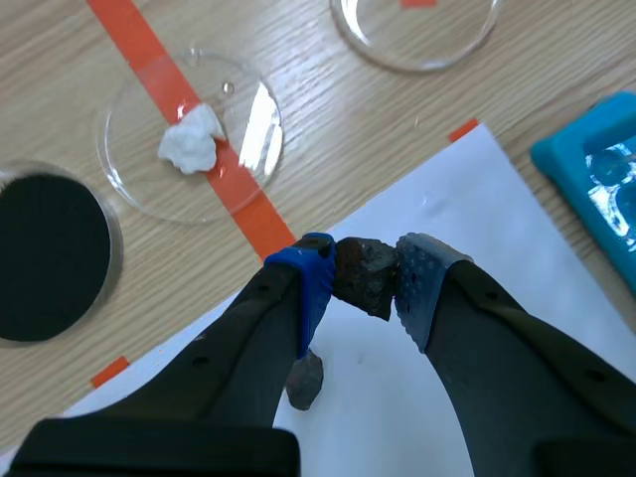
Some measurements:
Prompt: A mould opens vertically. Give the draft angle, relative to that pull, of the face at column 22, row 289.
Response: 88 deg

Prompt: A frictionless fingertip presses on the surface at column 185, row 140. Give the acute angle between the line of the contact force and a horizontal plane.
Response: 78 deg

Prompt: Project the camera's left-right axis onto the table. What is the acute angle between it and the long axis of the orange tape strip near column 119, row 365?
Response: 38 deg

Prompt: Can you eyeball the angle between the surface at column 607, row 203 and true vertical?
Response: 84 deg

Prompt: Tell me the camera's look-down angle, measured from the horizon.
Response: 83 deg

